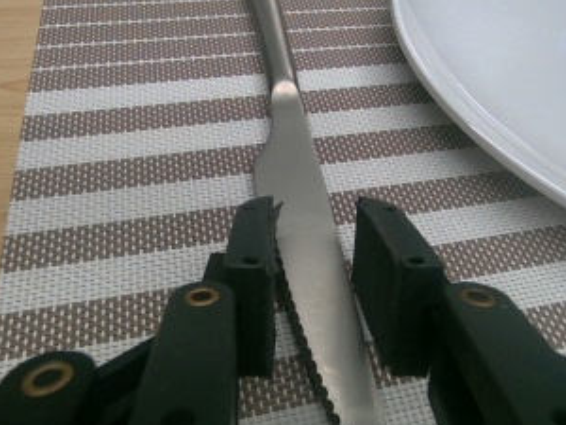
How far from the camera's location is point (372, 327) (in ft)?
0.275

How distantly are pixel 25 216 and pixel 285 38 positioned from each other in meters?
0.109

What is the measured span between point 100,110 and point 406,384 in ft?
0.411

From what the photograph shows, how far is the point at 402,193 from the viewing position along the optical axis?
0.129 metres

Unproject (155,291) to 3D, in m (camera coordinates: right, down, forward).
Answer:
(-0.033, 0.021, 0.106)

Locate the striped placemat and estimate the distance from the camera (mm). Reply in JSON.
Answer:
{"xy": [136, 172], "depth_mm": 125}

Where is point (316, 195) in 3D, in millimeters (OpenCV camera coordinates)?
(9, -5, 113)

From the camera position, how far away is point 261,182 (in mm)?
122

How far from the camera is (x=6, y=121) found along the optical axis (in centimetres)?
13.2

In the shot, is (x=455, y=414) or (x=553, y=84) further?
(x=553, y=84)

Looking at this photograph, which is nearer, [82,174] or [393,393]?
[393,393]

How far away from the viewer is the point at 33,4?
0.541 ft

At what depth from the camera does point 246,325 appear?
0.245 ft

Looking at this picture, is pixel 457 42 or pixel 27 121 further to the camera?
pixel 457 42

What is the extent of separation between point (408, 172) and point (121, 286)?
93 mm

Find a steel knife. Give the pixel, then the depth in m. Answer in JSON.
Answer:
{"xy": [299, 161], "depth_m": 0.127}

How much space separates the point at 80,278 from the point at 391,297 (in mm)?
80

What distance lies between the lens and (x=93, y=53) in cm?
15.2

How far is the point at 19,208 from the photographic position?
0.115 meters
